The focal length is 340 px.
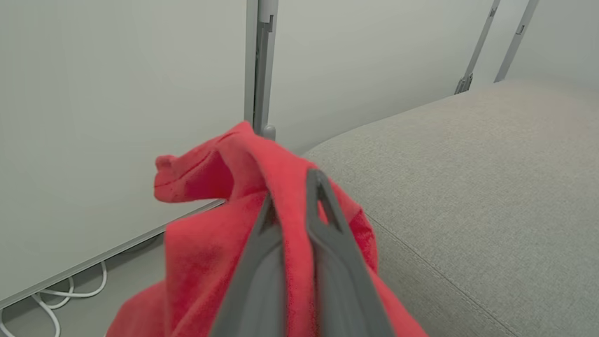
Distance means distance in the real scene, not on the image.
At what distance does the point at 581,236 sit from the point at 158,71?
2.228ft

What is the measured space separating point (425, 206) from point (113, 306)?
2.063ft

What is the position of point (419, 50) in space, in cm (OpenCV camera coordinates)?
(39.6, -38.9, 110.0)

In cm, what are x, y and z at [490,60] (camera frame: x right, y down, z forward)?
(79.8, -45.3, 138.4)

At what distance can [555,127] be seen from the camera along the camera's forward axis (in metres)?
0.696

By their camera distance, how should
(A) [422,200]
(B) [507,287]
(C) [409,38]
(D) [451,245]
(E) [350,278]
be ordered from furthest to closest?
(C) [409,38], (A) [422,200], (D) [451,245], (B) [507,287], (E) [350,278]

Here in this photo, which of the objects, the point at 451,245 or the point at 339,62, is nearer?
the point at 451,245

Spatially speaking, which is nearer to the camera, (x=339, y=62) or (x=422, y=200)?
(x=422, y=200)

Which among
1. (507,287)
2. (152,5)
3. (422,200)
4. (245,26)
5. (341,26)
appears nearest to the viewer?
(507,287)

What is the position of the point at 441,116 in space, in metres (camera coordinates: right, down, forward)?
(0.299, -0.110, 0.709)

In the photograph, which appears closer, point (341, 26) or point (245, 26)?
point (245, 26)

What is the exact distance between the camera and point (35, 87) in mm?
472

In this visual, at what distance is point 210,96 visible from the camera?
68.2cm

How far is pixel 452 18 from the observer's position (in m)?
1.119

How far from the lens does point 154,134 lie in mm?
640

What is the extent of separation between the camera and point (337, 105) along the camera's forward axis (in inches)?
38.69

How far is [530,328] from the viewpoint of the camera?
1.143 feet

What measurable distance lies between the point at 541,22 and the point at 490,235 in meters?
1.169

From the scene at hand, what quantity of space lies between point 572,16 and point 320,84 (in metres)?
0.951

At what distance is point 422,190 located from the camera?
1.620ft

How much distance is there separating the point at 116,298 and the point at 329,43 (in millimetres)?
735

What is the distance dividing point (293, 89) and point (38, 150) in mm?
524

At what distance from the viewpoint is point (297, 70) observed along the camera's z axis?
80.8cm
